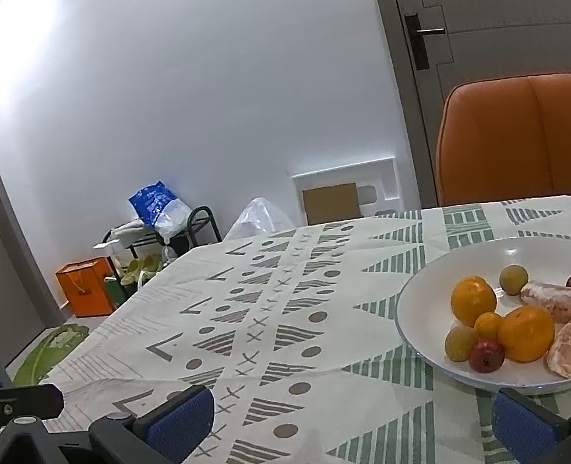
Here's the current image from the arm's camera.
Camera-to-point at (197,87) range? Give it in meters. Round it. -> 1.9 m.
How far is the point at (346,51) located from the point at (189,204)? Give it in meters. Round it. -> 1.1 m.
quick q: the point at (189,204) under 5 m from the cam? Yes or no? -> Yes.
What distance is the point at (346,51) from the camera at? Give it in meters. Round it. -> 1.7 m.
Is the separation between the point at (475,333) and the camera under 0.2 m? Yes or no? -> No.
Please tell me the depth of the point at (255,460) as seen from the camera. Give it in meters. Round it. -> 0.3 m.
